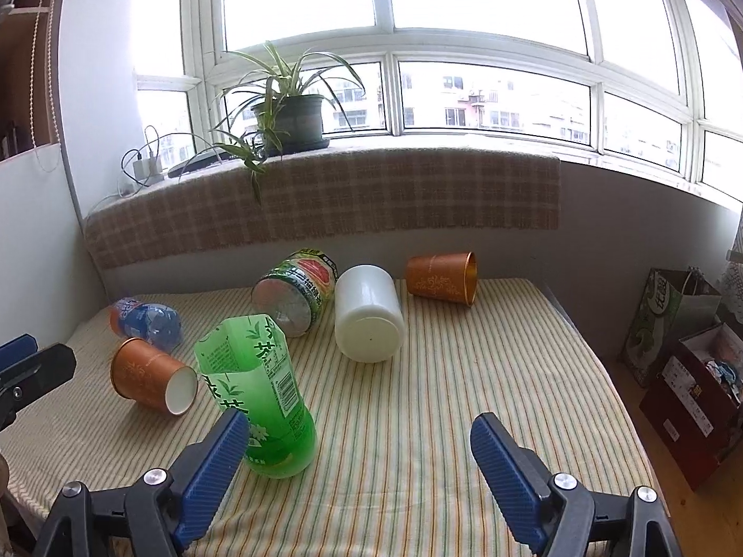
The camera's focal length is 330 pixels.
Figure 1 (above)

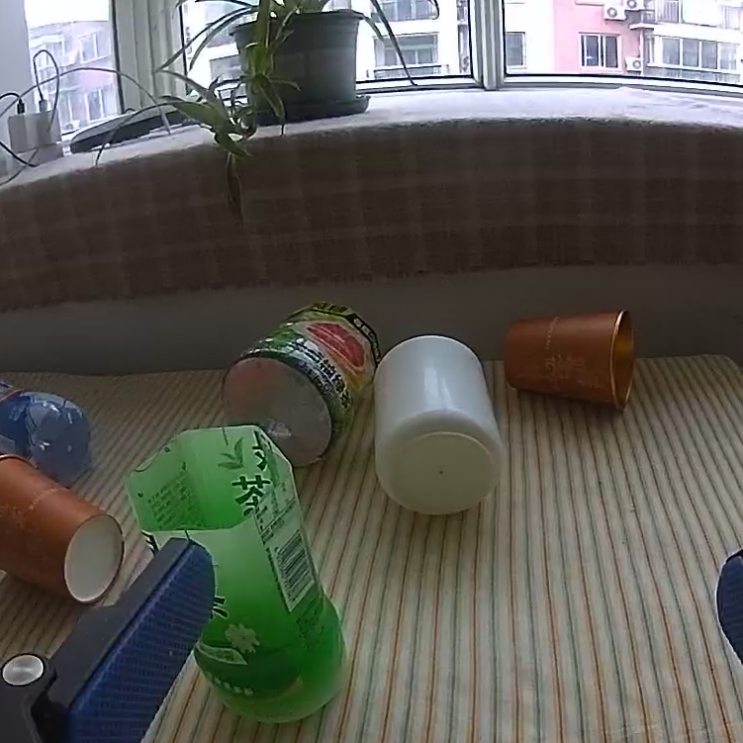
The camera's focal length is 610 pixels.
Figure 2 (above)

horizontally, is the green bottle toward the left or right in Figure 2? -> Left
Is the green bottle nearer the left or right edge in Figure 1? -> Left
